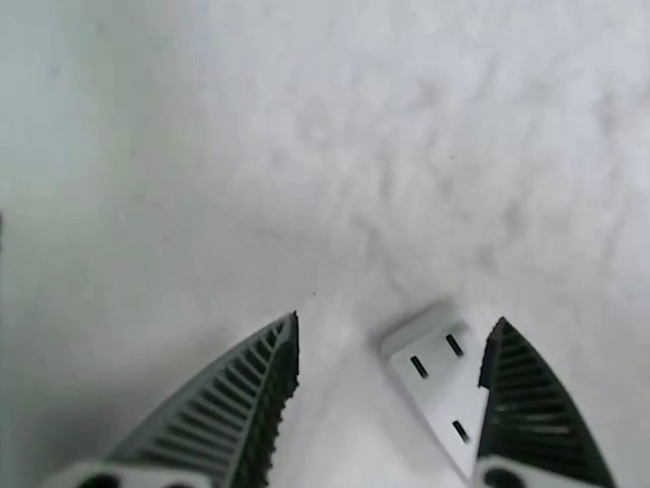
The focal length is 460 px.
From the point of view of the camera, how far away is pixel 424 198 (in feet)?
0.517

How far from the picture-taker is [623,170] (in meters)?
0.150

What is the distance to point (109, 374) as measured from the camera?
6.65 inches

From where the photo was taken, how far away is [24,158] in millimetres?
177

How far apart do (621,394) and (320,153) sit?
0.127 metres

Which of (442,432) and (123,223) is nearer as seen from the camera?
(442,432)

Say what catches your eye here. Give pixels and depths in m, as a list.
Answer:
- white socket block (439,378): 0.151 m

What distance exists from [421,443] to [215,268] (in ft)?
0.305

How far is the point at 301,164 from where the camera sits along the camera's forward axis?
164 millimetres

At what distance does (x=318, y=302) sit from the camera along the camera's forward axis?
0.161 meters

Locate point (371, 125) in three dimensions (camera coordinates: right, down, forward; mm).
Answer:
(16, -42, 161)

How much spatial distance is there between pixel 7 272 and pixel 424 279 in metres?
0.156

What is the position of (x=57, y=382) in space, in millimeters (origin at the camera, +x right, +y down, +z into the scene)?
(-100, 51, 171)

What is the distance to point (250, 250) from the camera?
0.164 m

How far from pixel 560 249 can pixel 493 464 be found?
0.095 metres

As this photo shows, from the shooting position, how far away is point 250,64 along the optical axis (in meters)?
0.168
